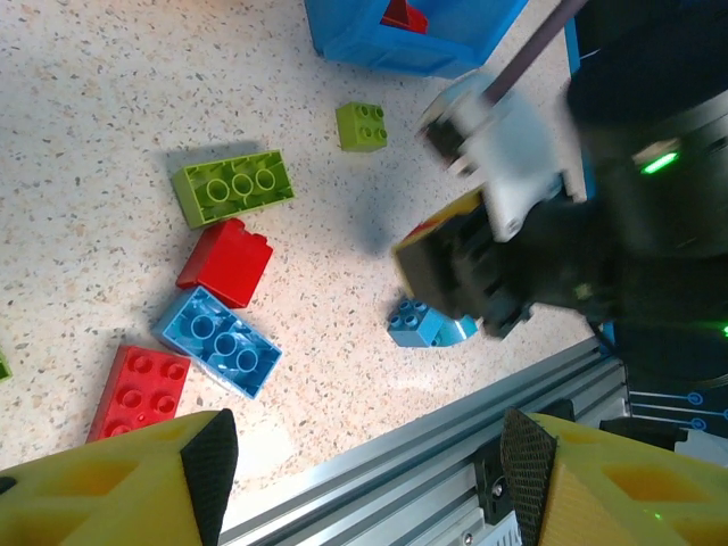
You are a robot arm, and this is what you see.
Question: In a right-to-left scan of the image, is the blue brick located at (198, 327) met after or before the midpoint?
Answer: after

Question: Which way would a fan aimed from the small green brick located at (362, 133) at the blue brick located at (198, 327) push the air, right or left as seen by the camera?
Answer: left

